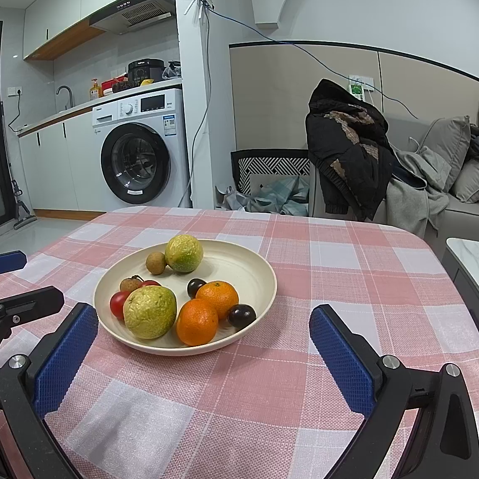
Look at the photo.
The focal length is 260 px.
the cream plate seen at (230,263) is the destination; in depth from the camera, the orange seen at (197,319) goes farther
Along the camera's depth axis, the larger green-yellow fruit seen at (183,253) relative to the orange seen at (197,319) is farther.
